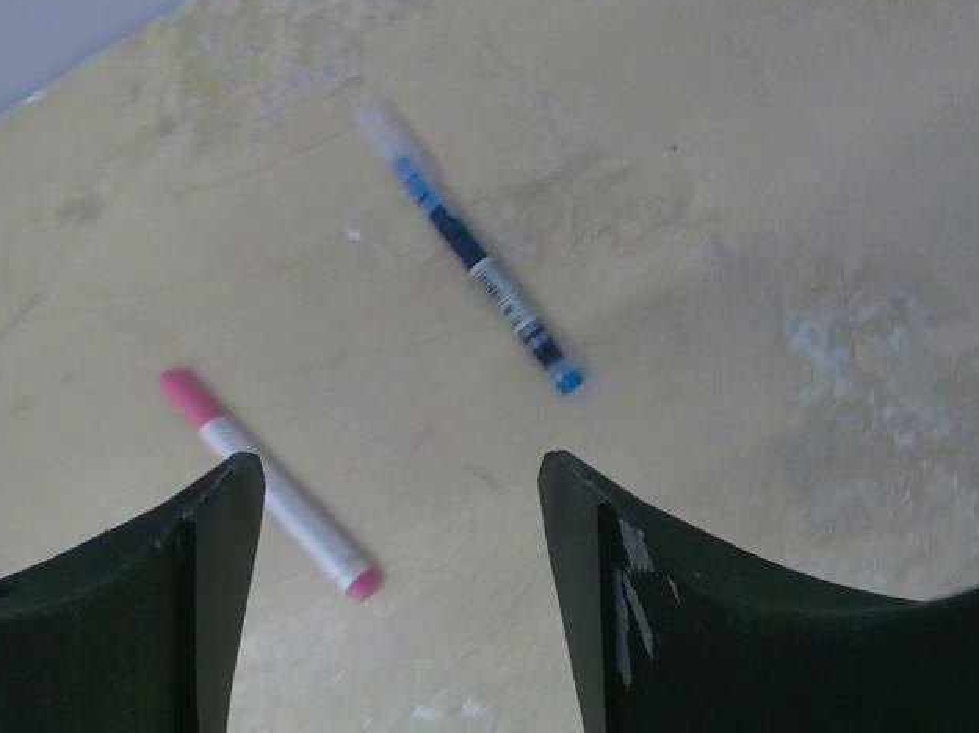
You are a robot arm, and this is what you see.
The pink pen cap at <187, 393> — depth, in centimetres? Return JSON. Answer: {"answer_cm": 28.0}
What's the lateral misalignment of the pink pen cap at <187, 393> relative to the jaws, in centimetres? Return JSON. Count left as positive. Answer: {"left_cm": 9.0}
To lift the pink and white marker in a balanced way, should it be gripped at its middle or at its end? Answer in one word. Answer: Middle
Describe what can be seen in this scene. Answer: A pen with blue and dark sections and a white marker with pink ends lie on a worn, beige surface with pale marks. Two dark gripper fingers reach in from the bottom of the view, and a plain lavender area shows in the top left corner.
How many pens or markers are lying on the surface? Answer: Two
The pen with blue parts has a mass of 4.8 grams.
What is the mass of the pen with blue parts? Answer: The pen with blue parts has a mass of 4.8 grams.
